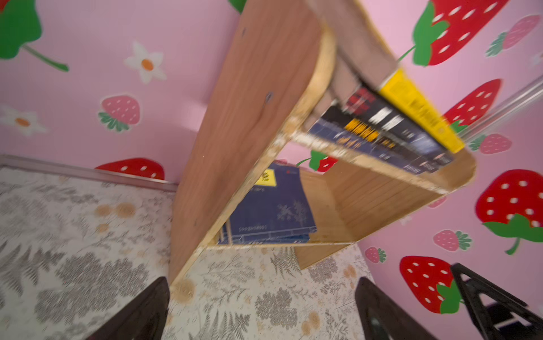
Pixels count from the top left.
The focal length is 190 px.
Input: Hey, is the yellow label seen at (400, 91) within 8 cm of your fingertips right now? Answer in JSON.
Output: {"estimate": false}
